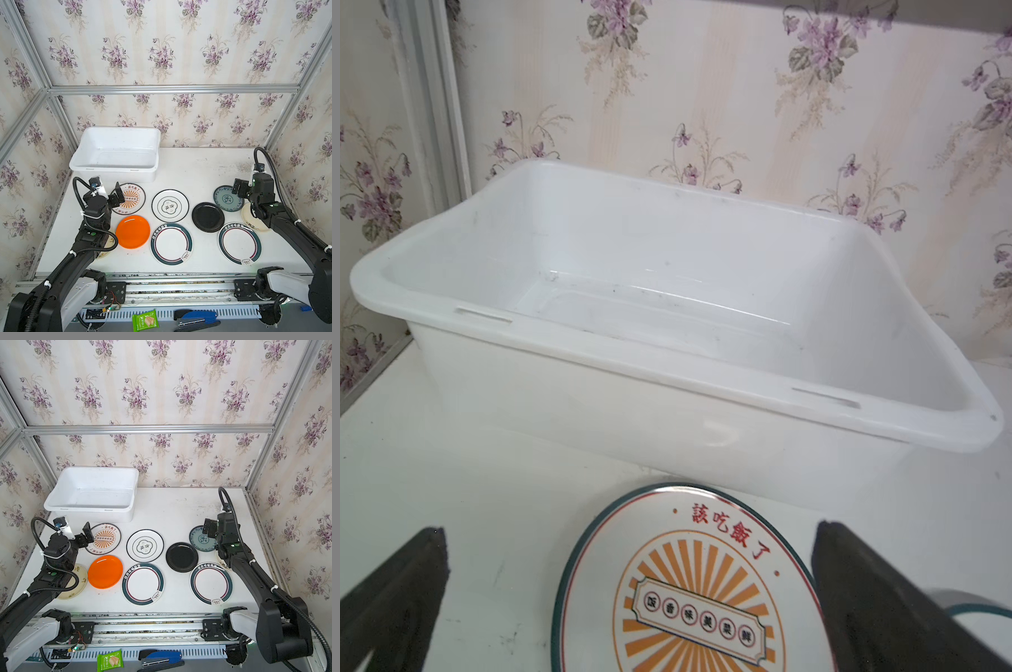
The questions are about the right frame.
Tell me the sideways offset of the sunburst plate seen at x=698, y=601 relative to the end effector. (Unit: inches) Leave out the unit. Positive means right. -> 1.8
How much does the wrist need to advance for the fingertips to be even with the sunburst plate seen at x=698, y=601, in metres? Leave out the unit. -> 0.090
